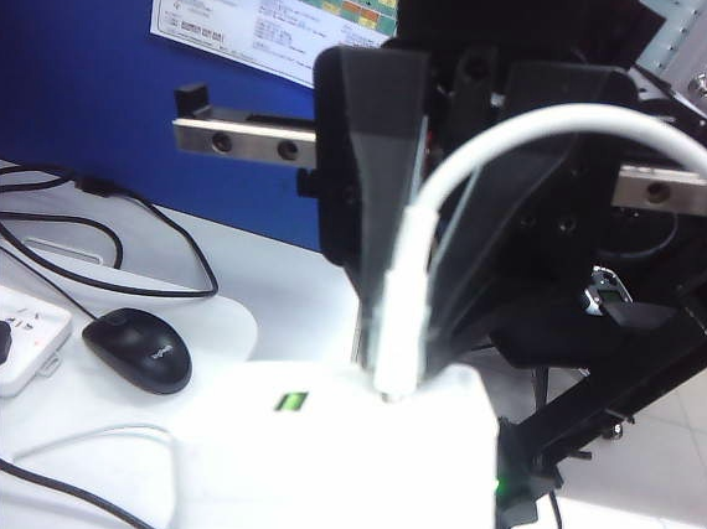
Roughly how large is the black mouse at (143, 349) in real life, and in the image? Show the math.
Physical span ≈ 10.3 cm
Endpoints: (104, 315), (185, 385)
Span in pixels = √((185 − 104)² + (385 − 315)²) = 107 px
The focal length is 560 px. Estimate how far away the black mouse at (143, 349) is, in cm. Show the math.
Distance = focal length × physical span / span in pixels = 560 × 10.3 / 107 = 53.9 cm
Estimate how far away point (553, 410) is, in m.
0.527
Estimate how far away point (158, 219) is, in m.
0.760
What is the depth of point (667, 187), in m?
0.149
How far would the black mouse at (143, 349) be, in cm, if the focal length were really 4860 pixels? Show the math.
Distance = focal length × physical span / span in pixels = 4860 × 10.3 / 107 = 467.8 cm
